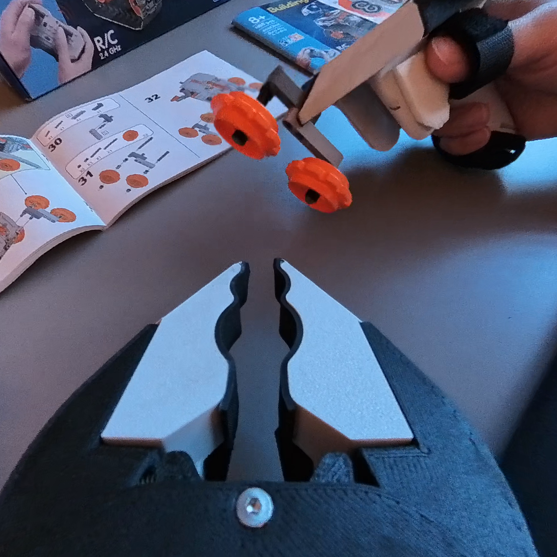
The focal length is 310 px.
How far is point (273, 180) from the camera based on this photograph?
226 millimetres

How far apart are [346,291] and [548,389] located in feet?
0.34

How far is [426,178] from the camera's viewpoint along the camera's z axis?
0.23 m

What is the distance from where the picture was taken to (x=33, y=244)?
17.9 cm

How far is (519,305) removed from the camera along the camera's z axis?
17.8 cm

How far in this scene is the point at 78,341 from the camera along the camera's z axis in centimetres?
16.5

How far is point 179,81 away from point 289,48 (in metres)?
0.11

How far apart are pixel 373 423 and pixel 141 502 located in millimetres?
47

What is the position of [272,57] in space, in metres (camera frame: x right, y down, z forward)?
(-0.007, -0.211, 0.306)

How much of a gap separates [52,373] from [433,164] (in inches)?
10.96

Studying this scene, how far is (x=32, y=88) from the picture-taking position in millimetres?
266

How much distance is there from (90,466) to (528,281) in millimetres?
225

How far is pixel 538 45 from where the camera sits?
0.521 feet

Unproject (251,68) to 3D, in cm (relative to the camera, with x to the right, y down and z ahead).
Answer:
(-2.7, -19.5, 29.7)

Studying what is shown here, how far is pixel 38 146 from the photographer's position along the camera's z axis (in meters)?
0.24

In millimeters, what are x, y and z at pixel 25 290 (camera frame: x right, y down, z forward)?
(-155, 8, 180)

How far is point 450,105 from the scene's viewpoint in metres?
0.20

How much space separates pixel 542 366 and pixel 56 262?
0.925 ft
